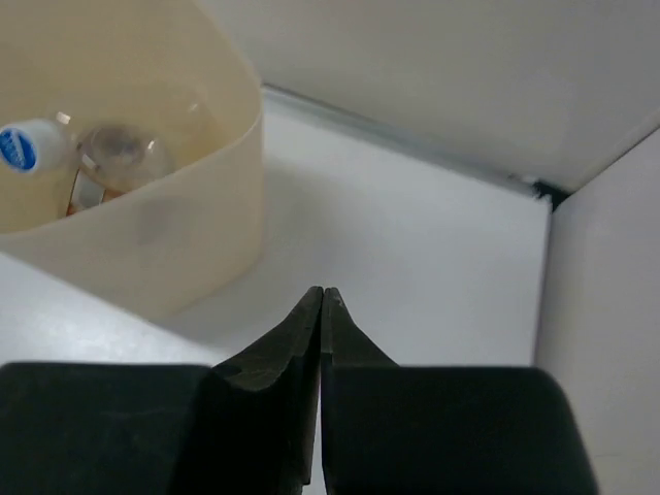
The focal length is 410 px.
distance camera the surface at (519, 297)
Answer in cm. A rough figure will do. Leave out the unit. 52
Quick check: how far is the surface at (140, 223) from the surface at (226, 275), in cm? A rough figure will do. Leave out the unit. 19
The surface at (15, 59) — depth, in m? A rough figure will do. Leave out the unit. 0.31
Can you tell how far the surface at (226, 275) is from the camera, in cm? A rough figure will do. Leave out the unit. 44
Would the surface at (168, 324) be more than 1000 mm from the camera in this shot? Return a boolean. false
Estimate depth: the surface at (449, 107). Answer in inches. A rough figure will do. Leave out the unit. 21
